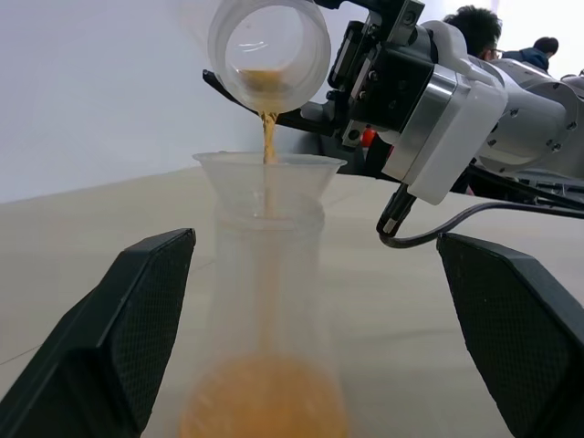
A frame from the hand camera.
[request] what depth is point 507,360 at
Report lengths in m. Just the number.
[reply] 0.070
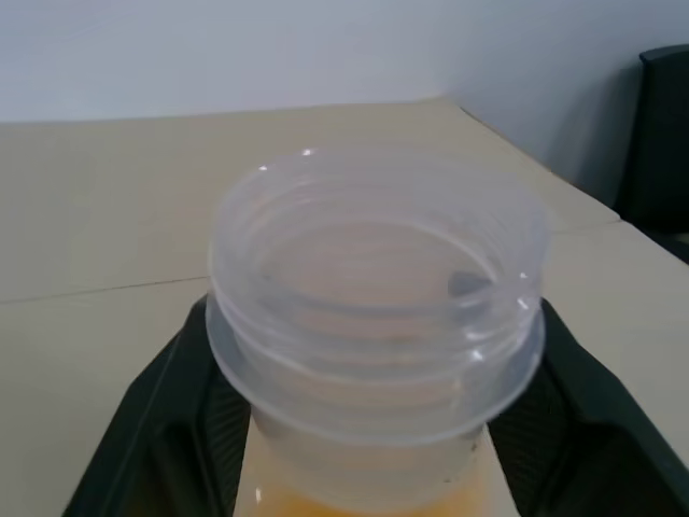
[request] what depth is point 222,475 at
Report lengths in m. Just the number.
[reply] 0.065
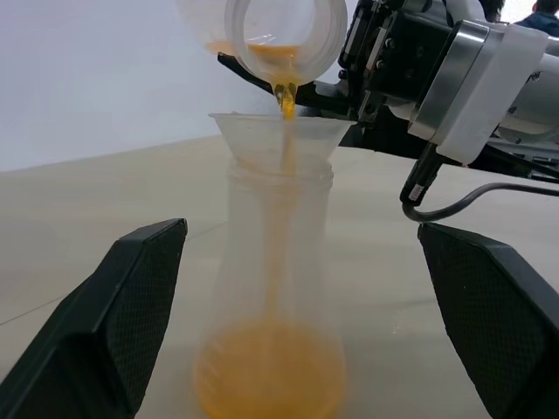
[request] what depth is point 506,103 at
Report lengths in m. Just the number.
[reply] 0.129
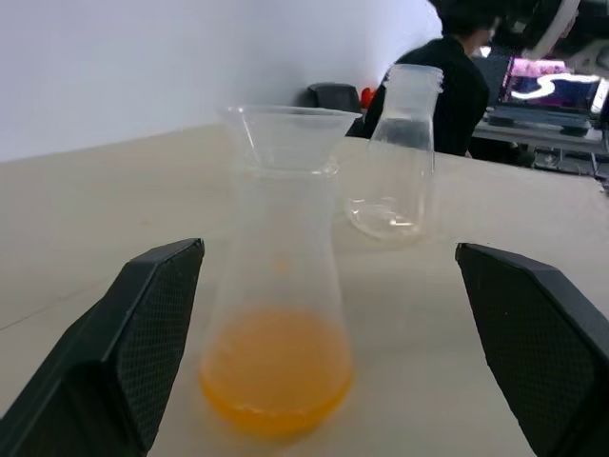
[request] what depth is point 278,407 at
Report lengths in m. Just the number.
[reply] 0.167
